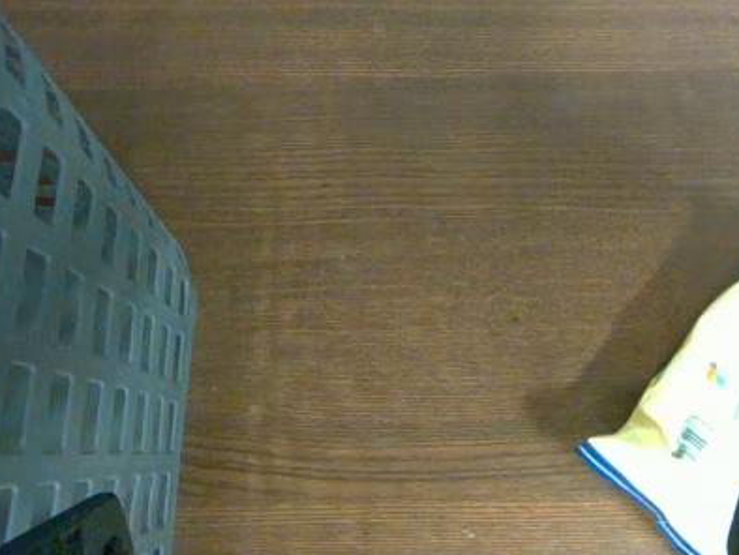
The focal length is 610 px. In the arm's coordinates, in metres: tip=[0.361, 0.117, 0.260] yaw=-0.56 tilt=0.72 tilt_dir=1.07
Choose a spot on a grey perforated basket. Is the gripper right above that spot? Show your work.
Grey perforated basket: pixel (15, 304)
Going straight down, the gripper lands at: (452, 487)
Gap right in the picture ≈ -0.130 m
Gap up in the picture ≈ 0.055 m
Picture right, in the arm's axes = (cos(yaw), sin(yaw)) = (cos(-0.56), sin(-0.56)) = (0.847, -0.531)
Picture up, in the arm's axes = (-sin(yaw), cos(yaw)) = (0.531, 0.847)
Move = gap right * picture right + gap up * picture up = -0.130 * (0.847, -0.531) + 0.055 * (0.531, 0.847) = (-0.081, 0.116) m
Target = tip + move = (0.361, 0.117) + (-0.081, 0.116) = (0.280, 0.233) m
Distance to move = sqrt((-0.081)^2 + 0.116^2) = 0.141 m
Lined up (within 0.02 m)? 0.141 >= 0.02, so no
